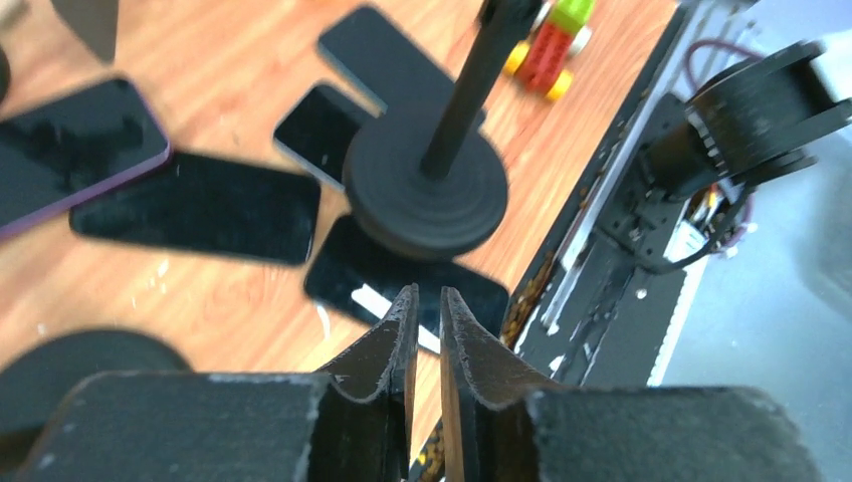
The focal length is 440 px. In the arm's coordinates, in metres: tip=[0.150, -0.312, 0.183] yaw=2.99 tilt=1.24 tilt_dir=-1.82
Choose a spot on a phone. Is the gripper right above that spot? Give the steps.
Phone: at (86, 141)
Where the gripper would land: (364, 345)
Error right in the picture ≈ -0.186 m
Error up in the picture ≈ 0.116 m
Picture right, in the arm's axes = (cos(yaw), sin(yaw)) = (cos(2.99), sin(2.99)) = (-0.989, 0.151)
Picture up, in the arm's axes = (-sin(yaw), cos(yaw)) = (-0.151, -0.989)
Move = error right × picture right + error up × picture up = -0.186 × (-0.989, 0.151) + 0.116 × (-0.151, -0.989) = (0.166, -0.143) m
Goal = tip + move = (0.150, -0.312) + (0.166, -0.143) = (0.316, -0.455) m
Distance to move = √(0.166² + (-0.143)²) = 0.219 m
Lined up (within 0.02 m)? 0.219 ≥ 0.02, so no
